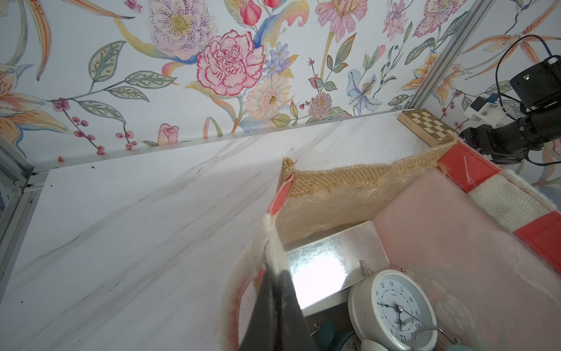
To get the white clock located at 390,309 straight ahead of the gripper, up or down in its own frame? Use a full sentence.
To aim directly at the white clock located at 390,309, the end effector must shift, in its own frame, down.
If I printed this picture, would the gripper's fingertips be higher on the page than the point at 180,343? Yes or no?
Yes.
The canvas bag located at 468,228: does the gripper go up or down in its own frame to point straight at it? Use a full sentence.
To aim directly at the canvas bag located at 468,228, the end effector must shift, in its own frame, down.
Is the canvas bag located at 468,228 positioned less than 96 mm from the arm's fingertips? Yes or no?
No
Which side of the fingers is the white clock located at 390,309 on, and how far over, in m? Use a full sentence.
To be in line with the white clock located at 390,309, the fingertips should slide 0.121 m to the right.
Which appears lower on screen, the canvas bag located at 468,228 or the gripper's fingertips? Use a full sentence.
In the picture, the gripper's fingertips appear lower than the canvas bag located at 468,228.
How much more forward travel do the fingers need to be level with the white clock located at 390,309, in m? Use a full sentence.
Along the tool axis, the white clock located at 390,309 sits beyond the tool tip by 0.063 m.
